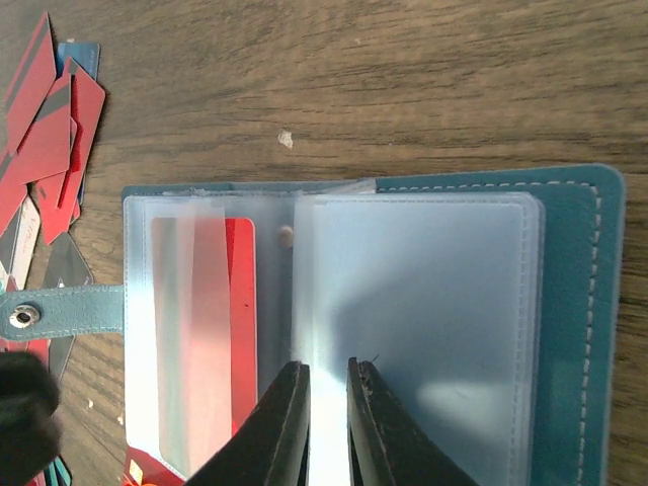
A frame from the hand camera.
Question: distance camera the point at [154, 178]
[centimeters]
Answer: Around 17.3 centimeters

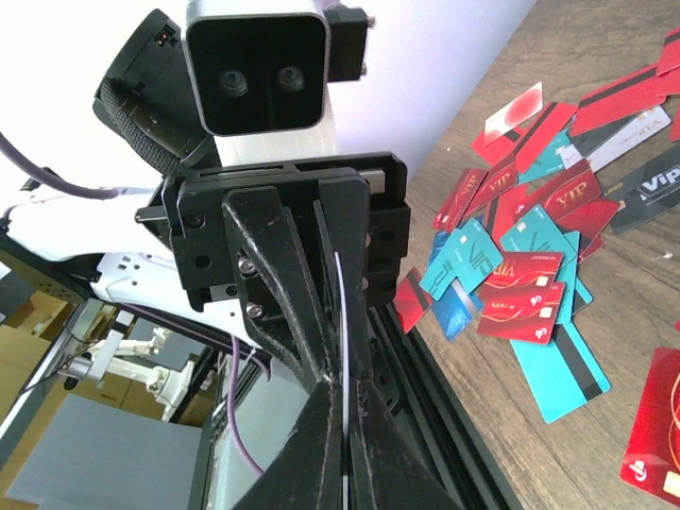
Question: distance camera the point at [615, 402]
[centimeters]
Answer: Around 26.9 centimeters

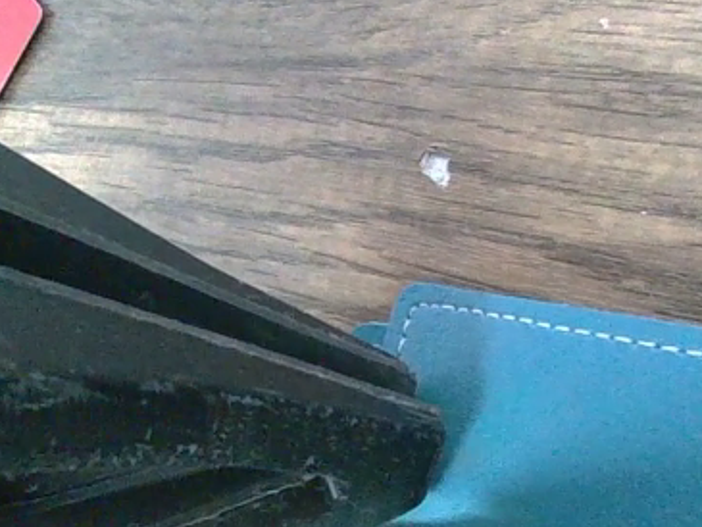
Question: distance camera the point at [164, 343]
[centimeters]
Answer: Around 7.5 centimeters

